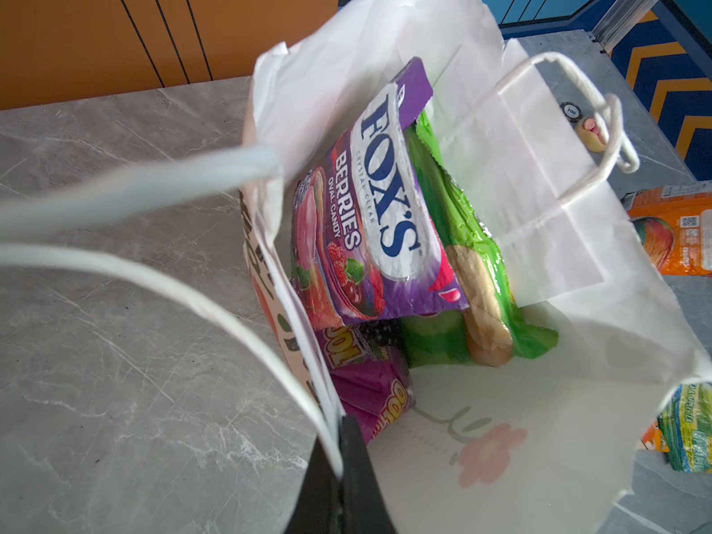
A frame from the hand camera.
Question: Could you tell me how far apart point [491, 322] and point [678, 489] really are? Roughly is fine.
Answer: 17 inches.

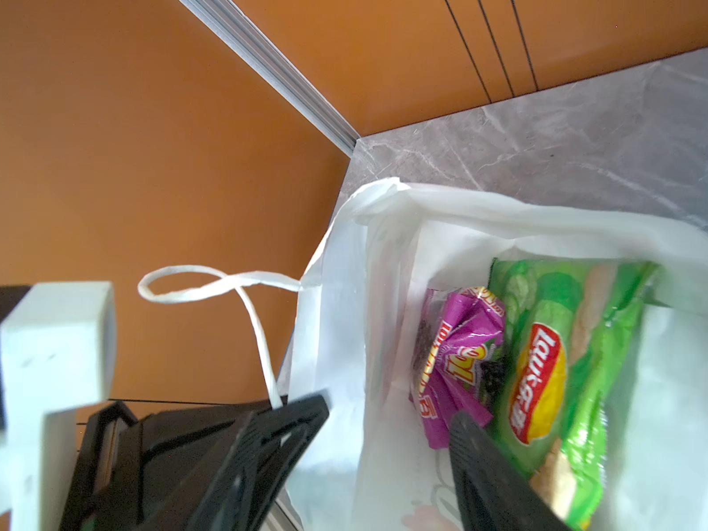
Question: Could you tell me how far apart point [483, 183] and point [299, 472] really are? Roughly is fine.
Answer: 17 inches.

